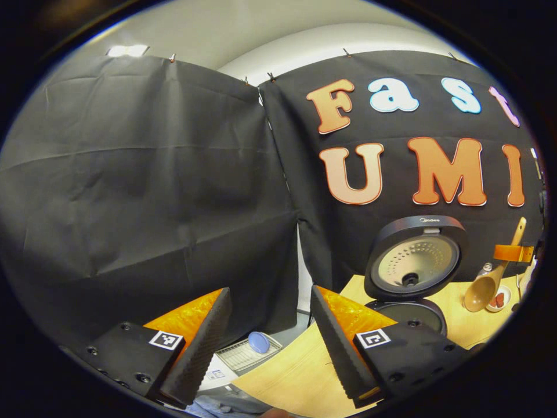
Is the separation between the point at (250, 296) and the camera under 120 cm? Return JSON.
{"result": true}
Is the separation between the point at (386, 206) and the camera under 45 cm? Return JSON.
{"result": false}
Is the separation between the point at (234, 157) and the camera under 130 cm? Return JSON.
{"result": true}
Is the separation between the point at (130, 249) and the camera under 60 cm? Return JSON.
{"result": true}
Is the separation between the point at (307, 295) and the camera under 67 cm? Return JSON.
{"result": false}
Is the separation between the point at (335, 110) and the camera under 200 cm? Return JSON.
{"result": true}
